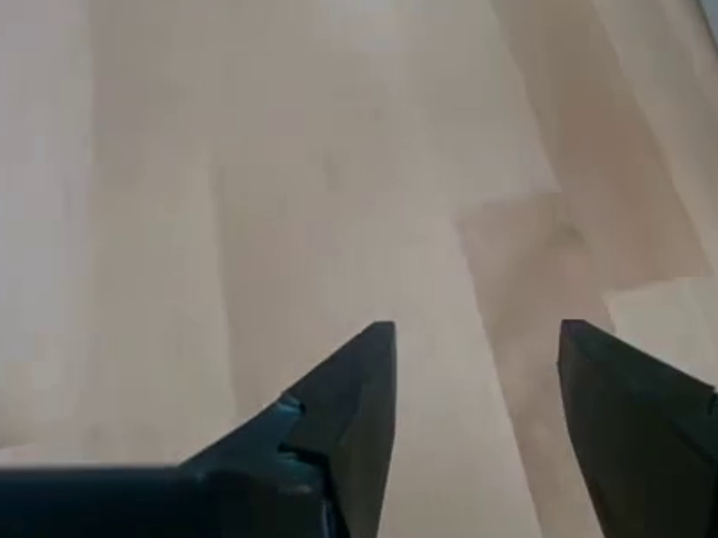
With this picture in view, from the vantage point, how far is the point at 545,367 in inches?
8.13

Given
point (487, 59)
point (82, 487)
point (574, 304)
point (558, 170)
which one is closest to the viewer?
point (82, 487)

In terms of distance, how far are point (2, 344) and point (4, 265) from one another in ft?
0.104

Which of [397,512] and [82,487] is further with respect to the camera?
[397,512]

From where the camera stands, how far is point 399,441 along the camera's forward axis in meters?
0.201

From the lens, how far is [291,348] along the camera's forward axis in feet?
0.707

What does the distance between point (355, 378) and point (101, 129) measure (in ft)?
0.718

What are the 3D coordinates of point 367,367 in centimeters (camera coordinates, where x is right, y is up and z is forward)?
(0.2, -1.4, 8.4)

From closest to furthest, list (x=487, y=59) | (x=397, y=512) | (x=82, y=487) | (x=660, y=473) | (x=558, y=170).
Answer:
(x=82, y=487) → (x=660, y=473) → (x=397, y=512) → (x=558, y=170) → (x=487, y=59)

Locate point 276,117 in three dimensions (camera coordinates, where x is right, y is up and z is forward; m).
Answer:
(-0.035, 0.066, 0.252)

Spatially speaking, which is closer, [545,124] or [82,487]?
[82,487]

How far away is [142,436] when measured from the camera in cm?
20.8

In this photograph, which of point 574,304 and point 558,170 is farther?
point 558,170

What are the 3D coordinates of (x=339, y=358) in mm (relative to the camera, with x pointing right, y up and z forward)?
(-3, -14, 89)

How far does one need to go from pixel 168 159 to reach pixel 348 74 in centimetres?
8.6

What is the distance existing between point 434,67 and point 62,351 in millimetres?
190

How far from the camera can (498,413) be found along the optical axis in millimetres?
202

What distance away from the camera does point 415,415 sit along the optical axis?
204 millimetres

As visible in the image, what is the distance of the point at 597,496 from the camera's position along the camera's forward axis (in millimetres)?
87

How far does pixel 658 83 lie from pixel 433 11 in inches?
4.36

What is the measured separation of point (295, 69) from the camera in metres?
0.261

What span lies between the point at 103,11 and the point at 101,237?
11.9cm

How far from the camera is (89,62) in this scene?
26.9 centimetres
